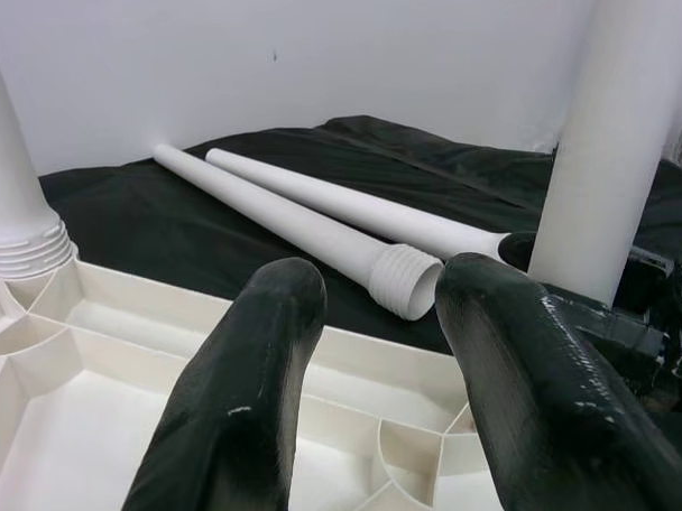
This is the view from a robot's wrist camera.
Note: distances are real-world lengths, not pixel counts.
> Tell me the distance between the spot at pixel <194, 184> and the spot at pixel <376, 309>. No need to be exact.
about 298 millimeters
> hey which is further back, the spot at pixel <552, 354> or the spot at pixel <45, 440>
the spot at pixel <45, 440>
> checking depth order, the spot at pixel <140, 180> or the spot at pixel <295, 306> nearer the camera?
the spot at pixel <295, 306>
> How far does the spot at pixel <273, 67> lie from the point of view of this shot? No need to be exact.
about 675 millimeters
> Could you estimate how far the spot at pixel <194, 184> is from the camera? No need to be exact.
about 551 millimeters
